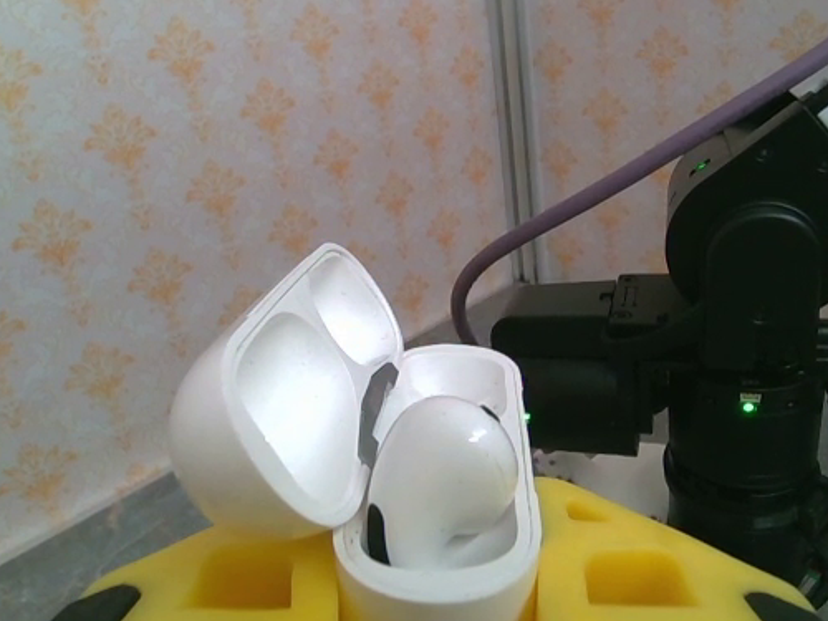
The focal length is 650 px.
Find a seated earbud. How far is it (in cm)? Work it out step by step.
Location: (444, 472)
Edges: (373, 472), (511, 498)
Apparent span = sqrt((511 - 373)**2 + (498 - 472)**2) = 140 px
Actual span ~ 1.5 cm
Depth = focal length * actual span / apparent span = 650 * 1.5 / 140 = 7.0 cm
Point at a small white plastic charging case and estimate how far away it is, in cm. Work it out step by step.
Location: (285, 408)
Edges: (242, 316), (528, 618)
Apparent span = sqrt((528 - 242)**2 + (618 - 316)**2) = 416 px
Actual span ~ 4.1 cm
Depth = focal length * actual span / apparent span = 650 * 4.1 / 416 = 6.4 cm
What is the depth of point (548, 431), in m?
0.265
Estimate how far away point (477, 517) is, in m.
0.065
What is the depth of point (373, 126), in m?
0.723
